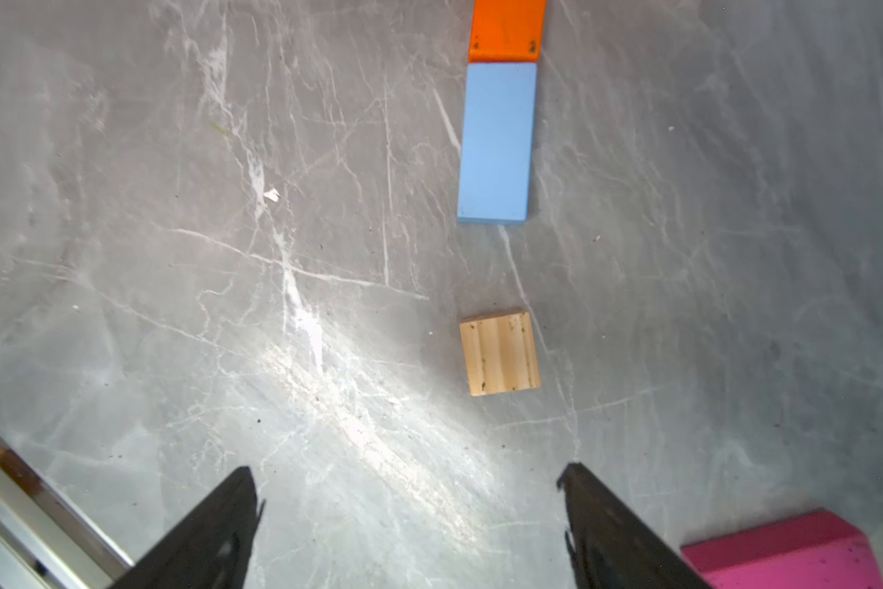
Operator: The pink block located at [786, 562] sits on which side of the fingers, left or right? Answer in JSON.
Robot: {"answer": "right"}
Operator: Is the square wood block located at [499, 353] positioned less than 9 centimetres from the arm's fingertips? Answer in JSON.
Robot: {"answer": true}
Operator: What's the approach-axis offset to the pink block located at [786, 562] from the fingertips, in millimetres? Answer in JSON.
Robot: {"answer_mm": 17}
